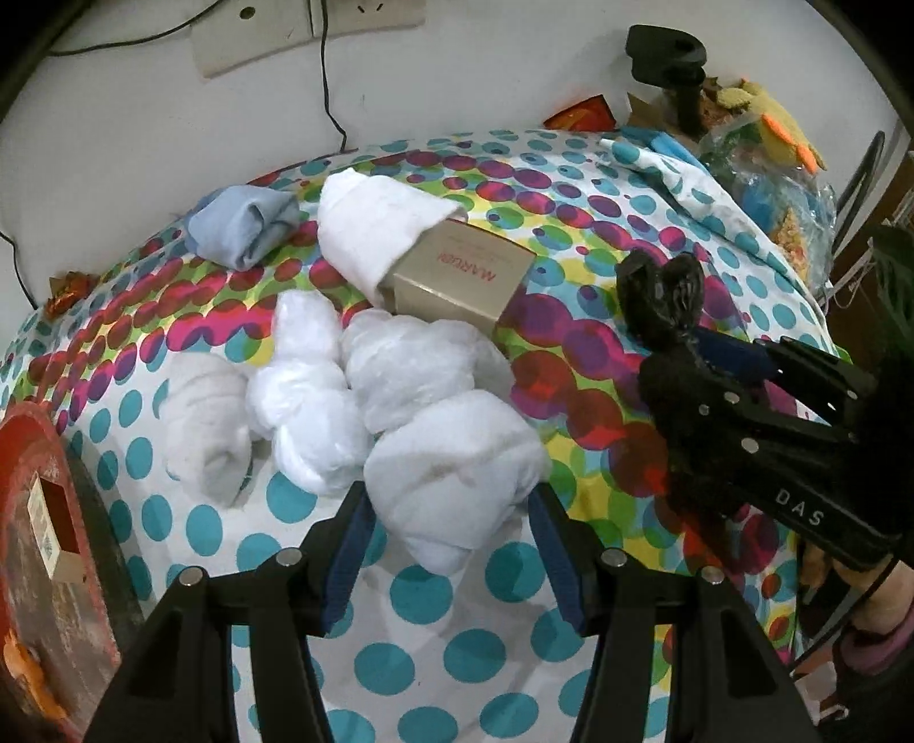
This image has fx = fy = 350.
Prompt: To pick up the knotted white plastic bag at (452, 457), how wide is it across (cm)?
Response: 5.5

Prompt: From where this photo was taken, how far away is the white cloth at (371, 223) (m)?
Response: 0.142

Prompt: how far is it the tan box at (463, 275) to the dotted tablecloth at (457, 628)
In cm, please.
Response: 13.7

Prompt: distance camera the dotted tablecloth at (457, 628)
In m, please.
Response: 0.115

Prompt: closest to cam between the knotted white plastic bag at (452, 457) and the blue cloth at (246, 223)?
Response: knotted white plastic bag

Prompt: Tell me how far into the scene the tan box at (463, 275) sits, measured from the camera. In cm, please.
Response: 12.7

